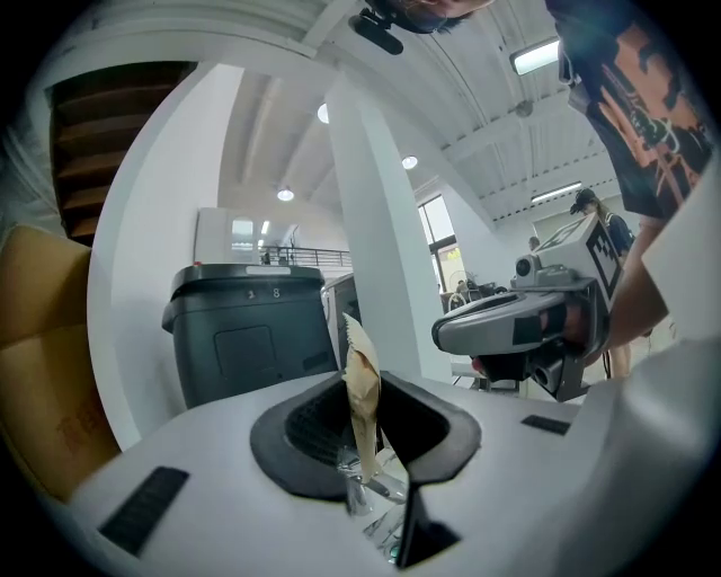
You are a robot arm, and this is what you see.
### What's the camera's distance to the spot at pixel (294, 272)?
516 millimetres

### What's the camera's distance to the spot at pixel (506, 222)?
3861 millimetres

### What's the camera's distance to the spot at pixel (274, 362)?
449 millimetres

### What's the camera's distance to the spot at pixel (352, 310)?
916 millimetres

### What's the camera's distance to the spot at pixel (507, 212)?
3682 millimetres

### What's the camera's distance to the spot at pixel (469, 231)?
4699 millimetres

